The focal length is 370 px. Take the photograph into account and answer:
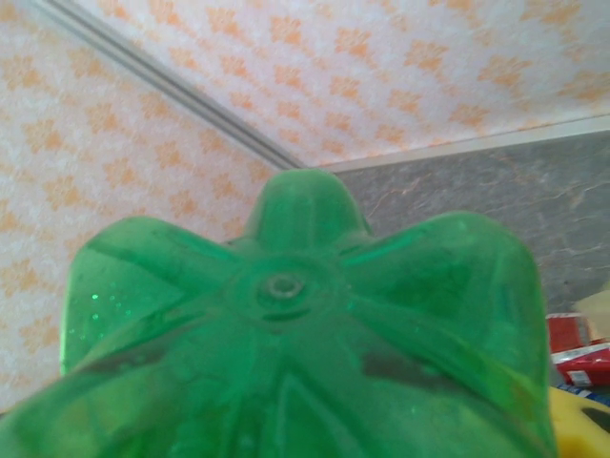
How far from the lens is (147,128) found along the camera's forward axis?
0.677 metres

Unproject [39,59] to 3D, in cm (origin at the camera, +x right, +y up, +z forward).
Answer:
(-41.9, 25.8, 57.4)

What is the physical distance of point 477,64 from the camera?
451 mm

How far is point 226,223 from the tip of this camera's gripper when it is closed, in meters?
0.710

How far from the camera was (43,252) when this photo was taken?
57.7 cm

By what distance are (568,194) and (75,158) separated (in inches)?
28.01

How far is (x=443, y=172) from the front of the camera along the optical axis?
57.6 cm

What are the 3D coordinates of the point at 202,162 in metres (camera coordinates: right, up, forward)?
(-0.214, 0.127, 0.748)

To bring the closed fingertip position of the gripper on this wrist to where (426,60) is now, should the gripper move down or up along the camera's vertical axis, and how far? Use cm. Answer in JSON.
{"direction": "up", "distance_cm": 24.6}

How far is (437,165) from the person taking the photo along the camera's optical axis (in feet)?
1.933

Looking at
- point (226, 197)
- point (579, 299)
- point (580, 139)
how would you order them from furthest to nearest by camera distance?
point (226, 197)
point (580, 139)
point (579, 299)

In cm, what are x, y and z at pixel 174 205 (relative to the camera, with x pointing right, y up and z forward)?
(-25.6, 3.9, 71.2)

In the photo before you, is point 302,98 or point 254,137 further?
point 254,137

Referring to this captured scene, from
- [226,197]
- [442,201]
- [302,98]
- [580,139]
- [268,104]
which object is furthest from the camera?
[226,197]

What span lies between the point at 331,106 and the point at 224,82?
199 millimetres

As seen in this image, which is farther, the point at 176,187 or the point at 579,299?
the point at 176,187

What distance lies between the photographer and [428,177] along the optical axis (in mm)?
593

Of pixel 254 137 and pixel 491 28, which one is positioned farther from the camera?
pixel 254 137

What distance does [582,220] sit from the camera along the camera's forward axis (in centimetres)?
41.0

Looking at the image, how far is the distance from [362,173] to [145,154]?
40.4 cm

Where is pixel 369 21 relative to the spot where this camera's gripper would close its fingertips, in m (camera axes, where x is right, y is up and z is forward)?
(0.072, 0.281, 0.352)

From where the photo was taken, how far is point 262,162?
0.839 m

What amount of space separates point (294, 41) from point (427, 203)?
0.306m

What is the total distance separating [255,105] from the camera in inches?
27.69

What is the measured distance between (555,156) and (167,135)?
629 mm

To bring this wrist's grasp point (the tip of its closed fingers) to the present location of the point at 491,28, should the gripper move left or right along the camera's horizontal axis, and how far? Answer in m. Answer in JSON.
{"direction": "right", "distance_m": 0.198}

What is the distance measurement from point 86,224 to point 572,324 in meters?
0.676
